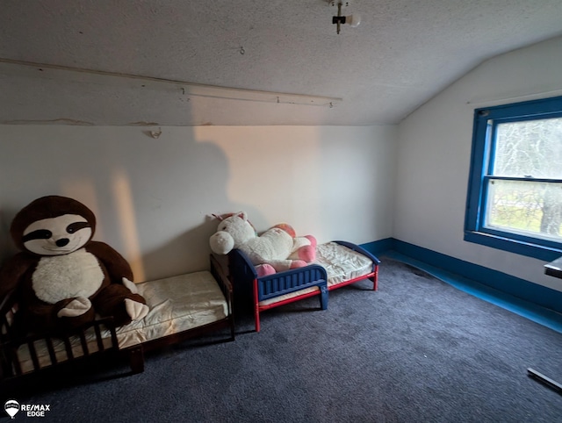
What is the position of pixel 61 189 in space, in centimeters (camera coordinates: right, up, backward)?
(-160, 16, -193)

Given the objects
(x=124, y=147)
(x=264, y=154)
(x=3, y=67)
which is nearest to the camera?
(x=3, y=67)

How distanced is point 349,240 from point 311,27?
2.42 metres

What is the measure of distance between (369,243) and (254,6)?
292 centimetres

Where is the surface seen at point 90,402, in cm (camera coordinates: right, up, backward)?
(-107, -108, -149)

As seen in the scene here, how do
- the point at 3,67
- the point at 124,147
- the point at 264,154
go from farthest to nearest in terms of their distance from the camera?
the point at 264,154
the point at 124,147
the point at 3,67

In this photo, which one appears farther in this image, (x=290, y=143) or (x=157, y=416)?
(x=290, y=143)

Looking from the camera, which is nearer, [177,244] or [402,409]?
[402,409]

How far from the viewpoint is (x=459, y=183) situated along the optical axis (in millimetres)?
2797

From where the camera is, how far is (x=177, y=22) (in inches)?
51.4

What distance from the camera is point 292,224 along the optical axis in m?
2.93

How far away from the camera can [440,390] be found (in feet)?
4.96

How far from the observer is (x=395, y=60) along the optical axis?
2018mm

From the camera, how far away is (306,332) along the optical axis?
2043 millimetres

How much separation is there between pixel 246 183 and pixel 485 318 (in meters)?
2.33

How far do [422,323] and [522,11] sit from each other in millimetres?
2222

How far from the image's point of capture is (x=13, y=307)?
5.15 feet

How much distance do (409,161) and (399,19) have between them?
2.03 metres

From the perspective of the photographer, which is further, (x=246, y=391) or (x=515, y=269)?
(x=515, y=269)

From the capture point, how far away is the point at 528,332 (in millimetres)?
1966

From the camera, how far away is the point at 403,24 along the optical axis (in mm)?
1629

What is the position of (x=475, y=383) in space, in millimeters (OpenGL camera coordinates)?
(1141, -1012, -1552)

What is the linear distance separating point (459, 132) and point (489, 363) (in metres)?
2.12
